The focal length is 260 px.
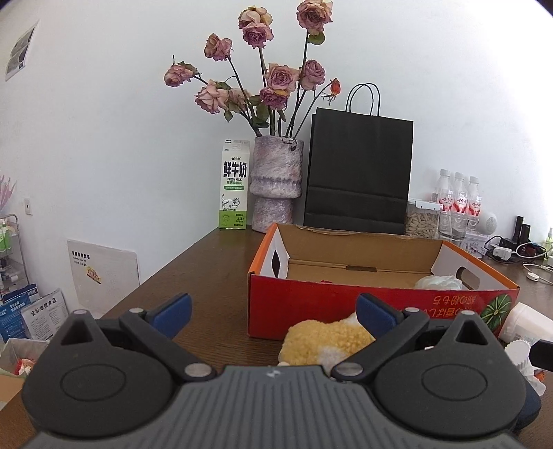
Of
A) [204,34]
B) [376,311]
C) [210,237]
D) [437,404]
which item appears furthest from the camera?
[204,34]

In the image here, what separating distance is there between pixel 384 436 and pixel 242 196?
0.64 metres

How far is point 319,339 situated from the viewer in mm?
170

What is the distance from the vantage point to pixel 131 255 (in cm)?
84.6

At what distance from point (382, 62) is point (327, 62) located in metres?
0.17

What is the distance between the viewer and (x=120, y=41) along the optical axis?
0.66 metres

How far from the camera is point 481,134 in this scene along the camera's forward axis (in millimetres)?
603

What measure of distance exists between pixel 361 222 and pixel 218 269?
374 mm

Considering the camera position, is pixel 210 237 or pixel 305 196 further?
pixel 305 196

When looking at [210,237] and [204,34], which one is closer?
[210,237]

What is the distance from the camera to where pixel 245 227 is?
67.8 cm

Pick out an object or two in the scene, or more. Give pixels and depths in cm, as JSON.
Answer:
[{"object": "black paper bag", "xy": [358, 173], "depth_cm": 59.4}, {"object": "milk carton", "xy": [234, 185], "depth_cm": 64.8}, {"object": "yellow-and-white plush toy", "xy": [325, 340], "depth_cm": 16.9}, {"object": "red cardboard box", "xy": [346, 304], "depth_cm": 22.4}]

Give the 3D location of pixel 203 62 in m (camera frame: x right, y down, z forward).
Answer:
(-0.223, -0.530, 0.666)

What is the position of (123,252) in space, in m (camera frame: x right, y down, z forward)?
(-0.564, 0.079, 0.847)

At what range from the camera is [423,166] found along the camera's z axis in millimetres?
660

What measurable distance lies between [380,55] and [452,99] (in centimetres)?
27.1

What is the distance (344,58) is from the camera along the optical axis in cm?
61.8

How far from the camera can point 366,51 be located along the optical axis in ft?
1.98
